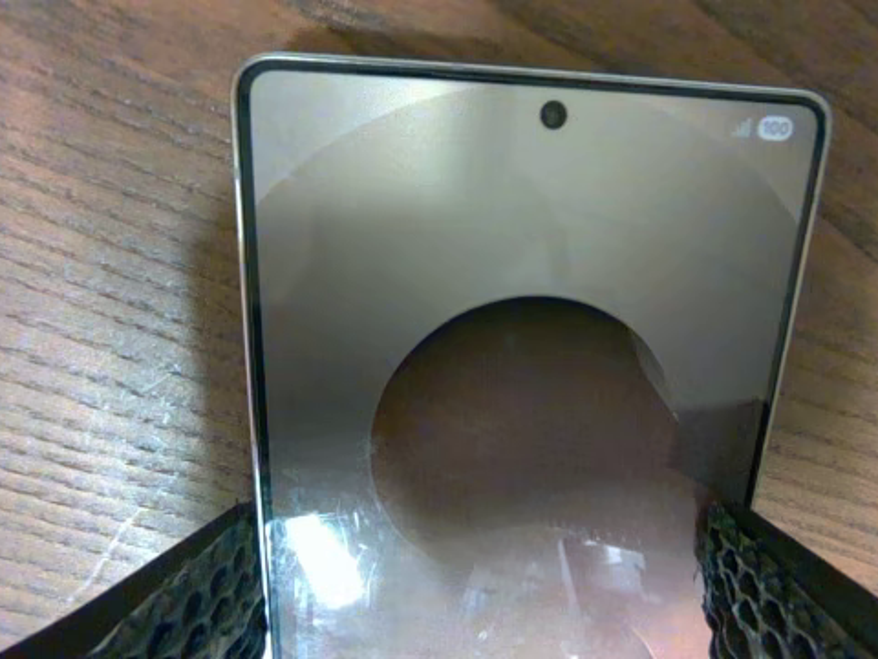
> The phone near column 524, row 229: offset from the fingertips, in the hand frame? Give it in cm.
right 0.8; up 4.7; forward 1.3
